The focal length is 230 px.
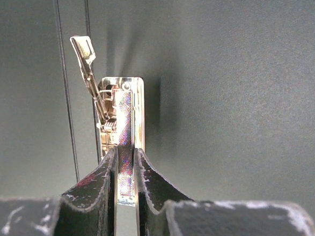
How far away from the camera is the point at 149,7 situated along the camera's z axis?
0.448ft

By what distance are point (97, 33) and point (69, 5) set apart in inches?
0.98

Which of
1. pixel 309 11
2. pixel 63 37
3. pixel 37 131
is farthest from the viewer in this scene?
pixel 37 131

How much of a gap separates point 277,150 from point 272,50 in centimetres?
6.0

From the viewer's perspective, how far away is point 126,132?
0.147 meters

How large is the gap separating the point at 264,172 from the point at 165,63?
9.4 cm

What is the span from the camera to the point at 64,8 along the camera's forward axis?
144 millimetres

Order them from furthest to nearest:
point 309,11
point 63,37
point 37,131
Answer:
point 37,131, point 63,37, point 309,11

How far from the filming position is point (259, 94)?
14.2 cm

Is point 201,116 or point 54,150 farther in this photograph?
point 54,150

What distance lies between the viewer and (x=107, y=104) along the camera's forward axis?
0.500 ft

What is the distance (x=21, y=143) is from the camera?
18.2cm

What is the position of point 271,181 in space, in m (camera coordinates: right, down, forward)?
(0.073, 0.041, 0.157)

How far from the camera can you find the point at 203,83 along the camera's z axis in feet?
0.475

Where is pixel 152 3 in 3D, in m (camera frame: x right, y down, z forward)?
(-0.003, -0.067, 0.135)

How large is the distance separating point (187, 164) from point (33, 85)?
126 millimetres

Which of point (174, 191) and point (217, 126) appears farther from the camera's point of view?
point (217, 126)

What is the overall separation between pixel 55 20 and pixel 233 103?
126 millimetres

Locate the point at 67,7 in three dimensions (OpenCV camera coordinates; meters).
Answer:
(-0.057, -0.071, 0.143)

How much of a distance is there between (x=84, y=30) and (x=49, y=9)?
0.028 metres

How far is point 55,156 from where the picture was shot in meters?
0.180

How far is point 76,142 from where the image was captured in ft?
0.567

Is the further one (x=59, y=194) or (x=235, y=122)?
(x=59, y=194)
